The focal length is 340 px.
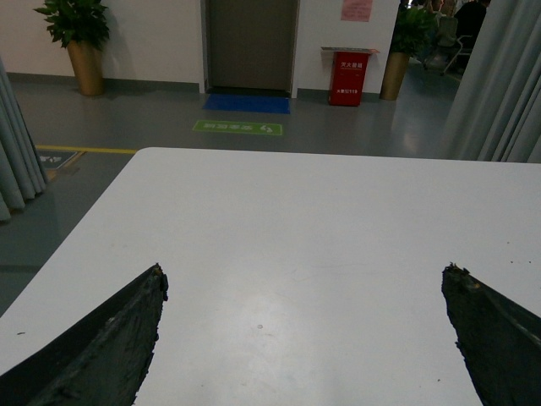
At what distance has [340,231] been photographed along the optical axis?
19.08 inches

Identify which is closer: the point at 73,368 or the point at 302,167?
the point at 73,368

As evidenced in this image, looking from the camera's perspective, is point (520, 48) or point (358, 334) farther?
point (520, 48)

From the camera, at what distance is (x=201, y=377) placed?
283 millimetres

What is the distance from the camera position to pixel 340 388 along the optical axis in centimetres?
27.9

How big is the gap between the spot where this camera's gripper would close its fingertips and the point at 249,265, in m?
0.32

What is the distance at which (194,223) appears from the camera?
49.0 cm

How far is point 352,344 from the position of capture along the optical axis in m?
0.32

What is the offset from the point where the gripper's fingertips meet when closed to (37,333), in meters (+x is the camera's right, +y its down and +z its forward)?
(-0.229, 0.097, 0.214)

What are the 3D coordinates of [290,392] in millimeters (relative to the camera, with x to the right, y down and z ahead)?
(16, 151, 275)

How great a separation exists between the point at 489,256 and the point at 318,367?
30.4 centimetres

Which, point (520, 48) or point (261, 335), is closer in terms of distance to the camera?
point (261, 335)

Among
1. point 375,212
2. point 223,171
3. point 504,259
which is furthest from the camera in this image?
point 223,171

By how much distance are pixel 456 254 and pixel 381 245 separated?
0.330 ft

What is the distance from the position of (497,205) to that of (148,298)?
64.3 cm

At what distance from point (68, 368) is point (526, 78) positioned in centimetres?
139.9

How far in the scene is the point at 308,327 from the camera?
333 millimetres

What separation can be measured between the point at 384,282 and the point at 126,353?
14.23 inches

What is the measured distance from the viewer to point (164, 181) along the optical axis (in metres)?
0.60

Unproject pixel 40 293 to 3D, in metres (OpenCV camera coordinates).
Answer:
(-0.248, 0.092, 0.360)

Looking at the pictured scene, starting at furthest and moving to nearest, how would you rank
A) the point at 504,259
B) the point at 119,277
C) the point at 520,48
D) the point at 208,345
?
1. the point at 520,48
2. the point at 504,259
3. the point at 119,277
4. the point at 208,345

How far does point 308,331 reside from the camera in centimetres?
32.9

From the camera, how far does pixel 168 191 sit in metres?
0.57

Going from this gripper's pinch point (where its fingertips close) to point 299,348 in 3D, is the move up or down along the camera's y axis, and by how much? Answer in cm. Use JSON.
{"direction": "down", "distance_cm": 10.8}

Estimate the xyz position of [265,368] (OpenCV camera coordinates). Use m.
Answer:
(-0.005, 0.140, 0.293)

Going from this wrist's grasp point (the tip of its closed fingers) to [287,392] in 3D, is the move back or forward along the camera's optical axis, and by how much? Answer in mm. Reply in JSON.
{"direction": "forward", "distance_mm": 174}

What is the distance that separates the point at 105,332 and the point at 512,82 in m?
1.39
